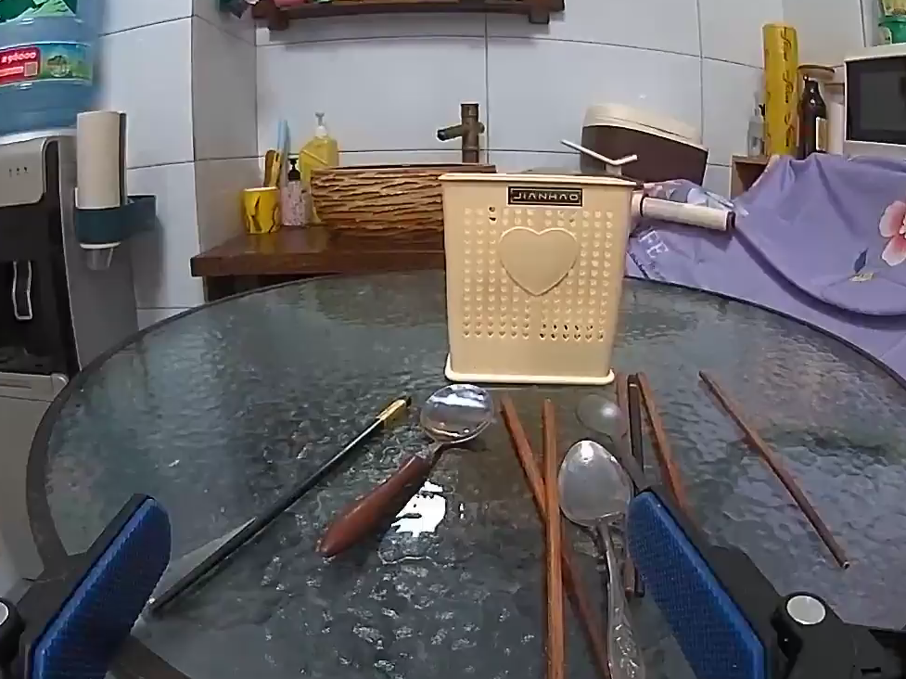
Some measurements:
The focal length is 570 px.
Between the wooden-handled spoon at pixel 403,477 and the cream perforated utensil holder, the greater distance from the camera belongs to the cream perforated utensil holder.
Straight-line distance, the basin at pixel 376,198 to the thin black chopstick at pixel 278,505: 80.1 centimetres.
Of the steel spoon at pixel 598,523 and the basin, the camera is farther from the basin.
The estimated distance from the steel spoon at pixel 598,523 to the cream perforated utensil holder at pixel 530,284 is 19.6 centimetres.
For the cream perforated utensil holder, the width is 13.1 centimetres.
